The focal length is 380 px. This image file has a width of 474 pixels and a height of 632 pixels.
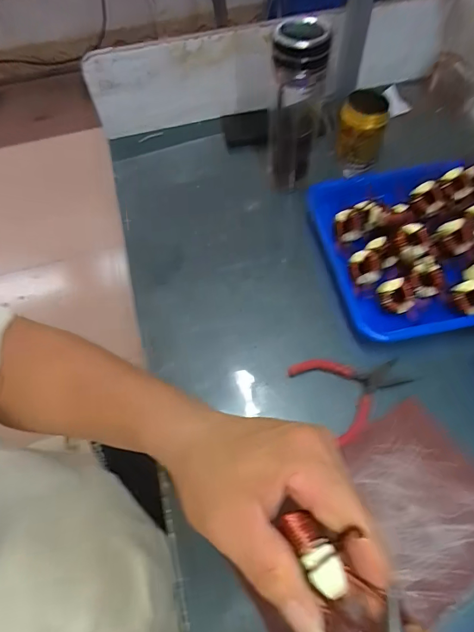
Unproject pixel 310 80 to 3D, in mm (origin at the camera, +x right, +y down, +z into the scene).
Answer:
(87, -278, 451)

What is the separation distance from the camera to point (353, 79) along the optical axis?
61.1 centimetres

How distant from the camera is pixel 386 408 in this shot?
383 millimetres

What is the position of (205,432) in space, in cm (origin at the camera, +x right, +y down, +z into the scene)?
(-1.9, 7.0, 23.2)

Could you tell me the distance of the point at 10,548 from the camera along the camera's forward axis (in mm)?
253

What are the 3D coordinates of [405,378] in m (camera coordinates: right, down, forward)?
(0.177, 0.065, 0.401)

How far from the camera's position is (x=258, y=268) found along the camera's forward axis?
1.636 ft

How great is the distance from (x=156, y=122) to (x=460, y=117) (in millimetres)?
521

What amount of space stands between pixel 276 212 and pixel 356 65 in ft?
0.889

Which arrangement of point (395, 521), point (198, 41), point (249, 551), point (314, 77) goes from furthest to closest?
point (198, 41) → point (314, 77) → point (395, 521) → point (249, 551)

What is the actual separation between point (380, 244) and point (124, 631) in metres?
0.461

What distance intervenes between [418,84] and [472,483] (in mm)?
678

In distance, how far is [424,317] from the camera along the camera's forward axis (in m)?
0.425

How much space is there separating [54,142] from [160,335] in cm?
221.4

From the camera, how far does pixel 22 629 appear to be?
23.5cm

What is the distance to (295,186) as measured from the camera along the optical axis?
22.36 inches

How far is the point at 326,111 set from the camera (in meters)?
0.683

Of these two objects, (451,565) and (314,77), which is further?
(314,77)

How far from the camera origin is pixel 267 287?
483 mm

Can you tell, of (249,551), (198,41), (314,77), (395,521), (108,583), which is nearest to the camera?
(249,551)

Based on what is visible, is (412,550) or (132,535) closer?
(412,550)

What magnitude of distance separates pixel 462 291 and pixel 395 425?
6.78 inches

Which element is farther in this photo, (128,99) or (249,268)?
(128,99)
